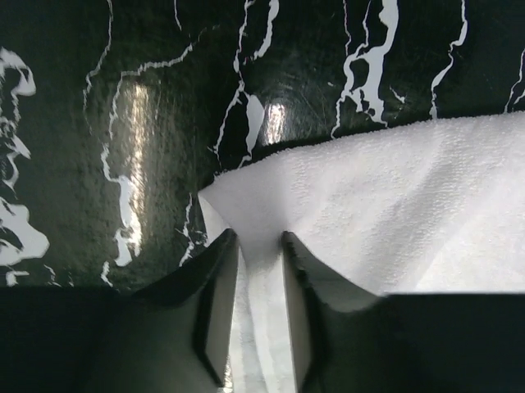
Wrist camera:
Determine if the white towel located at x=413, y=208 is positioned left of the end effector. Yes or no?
No
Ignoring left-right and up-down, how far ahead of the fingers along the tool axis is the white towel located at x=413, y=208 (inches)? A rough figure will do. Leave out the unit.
1
